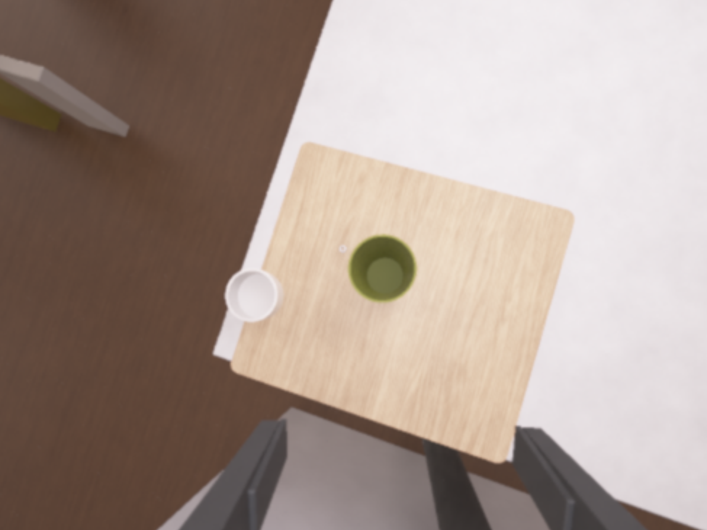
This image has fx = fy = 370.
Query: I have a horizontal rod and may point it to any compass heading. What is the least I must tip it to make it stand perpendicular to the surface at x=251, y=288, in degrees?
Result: ~89°
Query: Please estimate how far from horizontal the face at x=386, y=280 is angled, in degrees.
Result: ~0°
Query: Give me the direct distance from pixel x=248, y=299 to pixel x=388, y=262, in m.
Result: ~0.225 metres
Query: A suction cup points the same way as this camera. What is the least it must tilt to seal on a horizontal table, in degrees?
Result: ~10°
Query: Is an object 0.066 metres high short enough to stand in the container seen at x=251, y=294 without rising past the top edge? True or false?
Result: false
